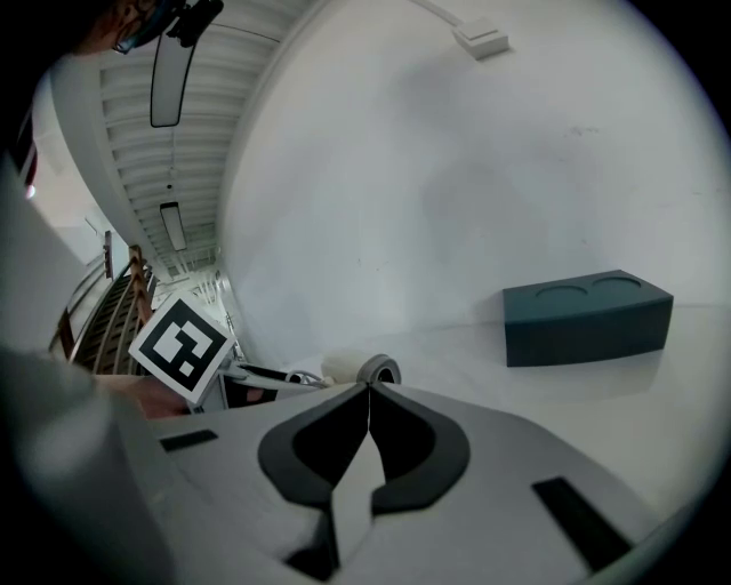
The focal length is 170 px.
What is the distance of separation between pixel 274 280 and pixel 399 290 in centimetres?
78.7

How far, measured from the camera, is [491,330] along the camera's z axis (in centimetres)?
29.1

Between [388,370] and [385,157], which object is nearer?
[388,370]

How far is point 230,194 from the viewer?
46.09 inches

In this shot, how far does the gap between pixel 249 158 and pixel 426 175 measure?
114.3 cm

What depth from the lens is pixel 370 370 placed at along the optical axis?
203 millimetres

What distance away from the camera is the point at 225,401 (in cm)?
10.8

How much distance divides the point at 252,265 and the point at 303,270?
0.716m

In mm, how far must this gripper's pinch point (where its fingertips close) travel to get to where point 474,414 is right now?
71

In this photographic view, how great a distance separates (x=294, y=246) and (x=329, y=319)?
34.3cm

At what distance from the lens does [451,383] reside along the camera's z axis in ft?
0.714

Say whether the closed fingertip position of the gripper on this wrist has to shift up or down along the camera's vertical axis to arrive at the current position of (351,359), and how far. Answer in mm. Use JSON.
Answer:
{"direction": "down", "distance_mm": 36}

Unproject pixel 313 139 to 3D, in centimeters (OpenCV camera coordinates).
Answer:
(-18.2, -51.8, 44.9)

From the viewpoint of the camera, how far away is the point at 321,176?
0.477m

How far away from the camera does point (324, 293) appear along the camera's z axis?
0.638 metres

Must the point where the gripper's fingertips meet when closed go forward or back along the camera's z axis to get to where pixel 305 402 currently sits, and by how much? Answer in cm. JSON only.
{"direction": "back", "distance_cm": 3.2}

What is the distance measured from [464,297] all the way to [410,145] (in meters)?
0.350

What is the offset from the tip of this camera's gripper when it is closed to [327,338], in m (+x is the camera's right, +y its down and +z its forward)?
(-0.172, 0.141, 0.628)

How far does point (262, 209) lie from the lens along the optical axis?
0.797 m

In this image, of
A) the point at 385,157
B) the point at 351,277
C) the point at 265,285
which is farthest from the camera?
the point at 265,285

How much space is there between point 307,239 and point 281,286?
394 millimetres

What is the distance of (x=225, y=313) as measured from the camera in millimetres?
2500

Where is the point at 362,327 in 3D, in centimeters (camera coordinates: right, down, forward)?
(-1.8, 10.9, 56.5)

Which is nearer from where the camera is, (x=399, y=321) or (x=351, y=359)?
(x=351, y=359)

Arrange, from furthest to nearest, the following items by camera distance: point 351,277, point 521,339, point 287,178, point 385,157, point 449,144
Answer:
point 287,178, point 351,277, point 385,157, point 449,144, point 521,339

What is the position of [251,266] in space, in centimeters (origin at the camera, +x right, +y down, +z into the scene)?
(-86.8, -20.8, 114.0)

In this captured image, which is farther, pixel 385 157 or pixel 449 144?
pixel 385 157
